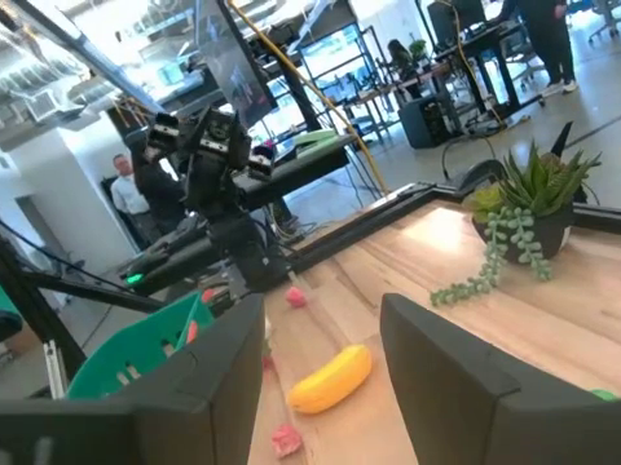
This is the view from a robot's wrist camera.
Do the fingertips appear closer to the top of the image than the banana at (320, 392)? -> yes
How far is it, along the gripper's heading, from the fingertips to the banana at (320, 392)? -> 22 cm
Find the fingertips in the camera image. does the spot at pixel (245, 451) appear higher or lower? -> lower
